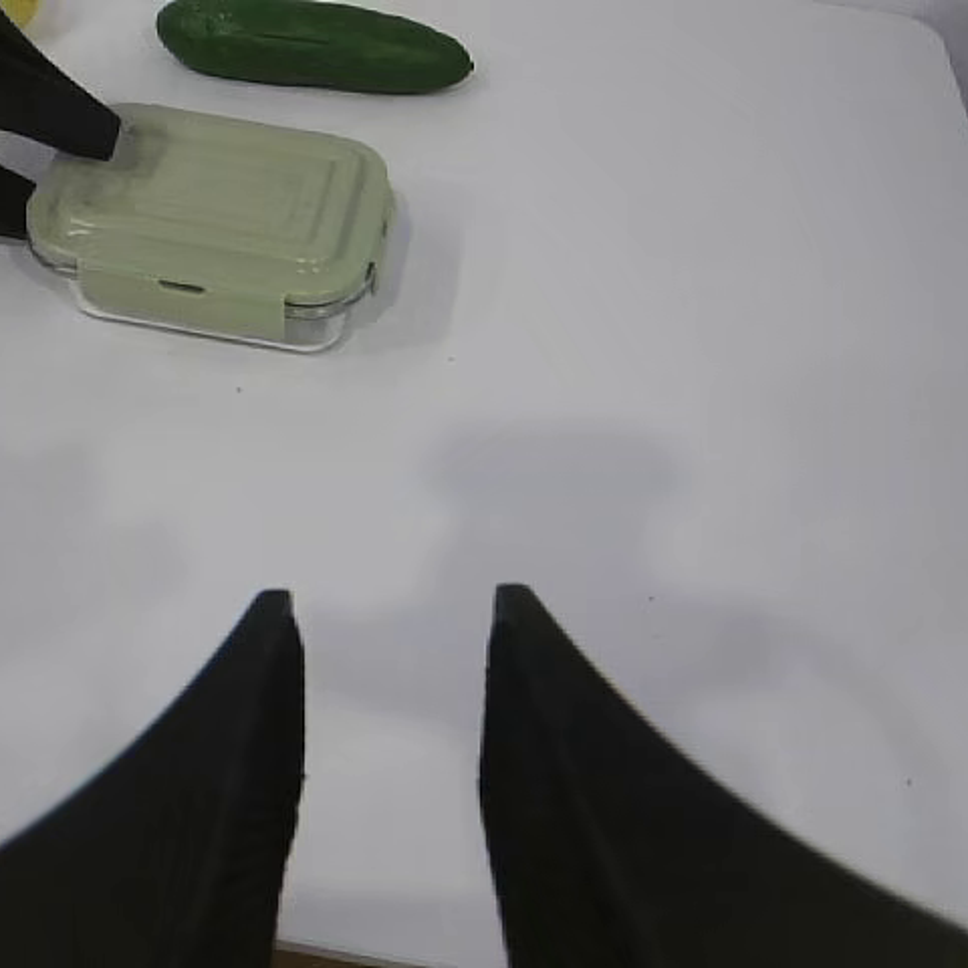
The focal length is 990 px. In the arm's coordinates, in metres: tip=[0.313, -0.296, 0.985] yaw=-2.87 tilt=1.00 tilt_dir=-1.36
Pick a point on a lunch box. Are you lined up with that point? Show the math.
Lunch box: pixel (222, 224)
Spot straight below the gripper: (306, 918)
Gap right in the picture ≈ -0.045 m
Gap up in the picture ≈ 0.261 m
Picture right, in the arm's axes = (cos(yaw), sin(yaw)) = (cos(-2.87), sin(-2.87)) = (-0.963, -0.268)
Picture up, in the arm's axes = (-sin(yaw), cos(yaw)) = (0.268, -0.963)
Move = gap right · picture right + gap up · picture up = -0.045 · (-0.963, -0.268) + 0.261 · (0.268, -0.963) = (0.113, -0.239) m
Goal = tip + move = (0.313, -0.296) + (0.113, -0.239) = (0.426, -0.535) m
Length of the move = √(0.113² + (-0.239)²) = 0.264 m
Lined up (within 0.02 m)? 0.264 ≥ 0.02, so no
